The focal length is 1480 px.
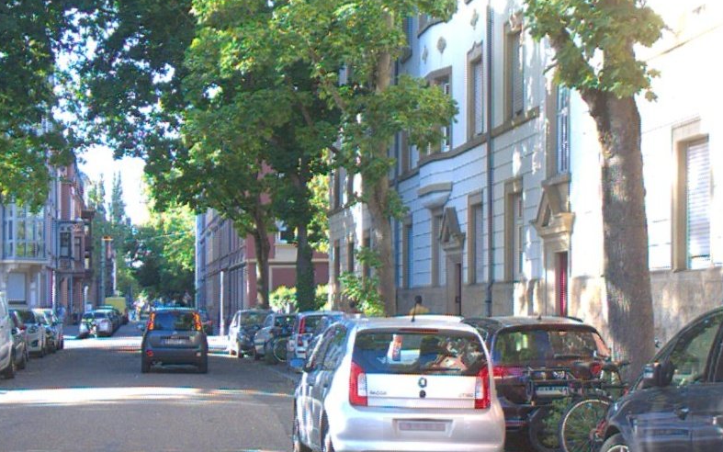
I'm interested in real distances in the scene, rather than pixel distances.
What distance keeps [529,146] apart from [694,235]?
837cm

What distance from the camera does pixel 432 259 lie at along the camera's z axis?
3881 centimetres

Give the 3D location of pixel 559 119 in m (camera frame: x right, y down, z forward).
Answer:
(3.64, -1.86, 27.77)

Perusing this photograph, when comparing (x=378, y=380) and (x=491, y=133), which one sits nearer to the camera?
(x=378, y=380)

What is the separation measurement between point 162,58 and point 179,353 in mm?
9877

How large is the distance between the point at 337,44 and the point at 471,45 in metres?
8.66

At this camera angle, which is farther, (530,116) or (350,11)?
(530,116)

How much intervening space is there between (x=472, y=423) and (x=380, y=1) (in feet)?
47.5

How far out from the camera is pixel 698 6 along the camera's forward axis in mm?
21240

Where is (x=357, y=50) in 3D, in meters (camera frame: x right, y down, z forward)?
(-0.08, -2.94, 26.48)

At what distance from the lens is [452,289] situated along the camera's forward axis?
3657 centimetres

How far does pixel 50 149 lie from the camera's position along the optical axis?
5538 centimetres

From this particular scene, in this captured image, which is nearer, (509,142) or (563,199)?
(563,199)

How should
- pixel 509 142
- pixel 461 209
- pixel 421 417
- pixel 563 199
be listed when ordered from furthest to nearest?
pixel 461 209
pixel 509 142
pixel 563 199
pixel 421 417

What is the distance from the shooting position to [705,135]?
20.7 metres

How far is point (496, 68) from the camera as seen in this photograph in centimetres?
3196

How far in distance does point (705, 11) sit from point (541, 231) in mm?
7437

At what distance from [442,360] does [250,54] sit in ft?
45.8

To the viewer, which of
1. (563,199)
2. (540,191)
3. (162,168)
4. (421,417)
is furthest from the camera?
(162,168)

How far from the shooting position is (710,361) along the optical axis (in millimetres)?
9828

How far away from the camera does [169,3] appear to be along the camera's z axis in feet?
125

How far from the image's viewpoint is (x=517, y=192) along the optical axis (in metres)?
31.0

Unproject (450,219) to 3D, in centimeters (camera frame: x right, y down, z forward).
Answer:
(211, -14, 3556)
